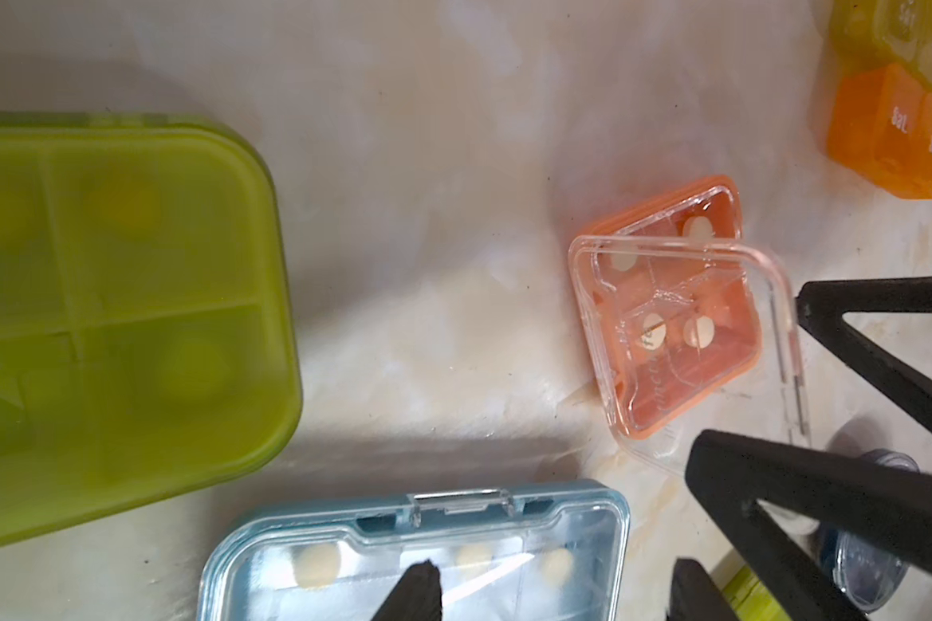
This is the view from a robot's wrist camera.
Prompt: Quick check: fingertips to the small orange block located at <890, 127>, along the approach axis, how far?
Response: About 17.0 centimeters, forward only.

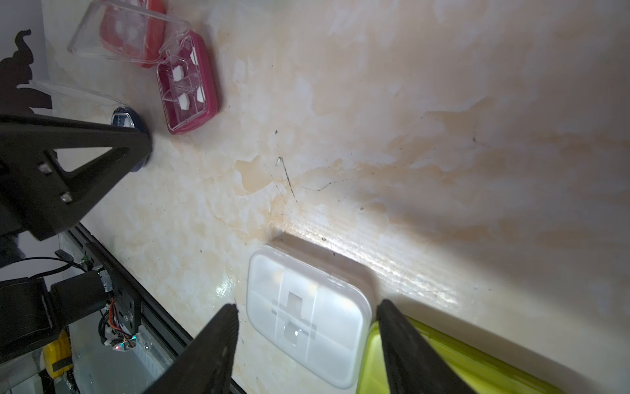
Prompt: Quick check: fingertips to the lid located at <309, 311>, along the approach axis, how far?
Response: About 4.1 centimeters, forward only.

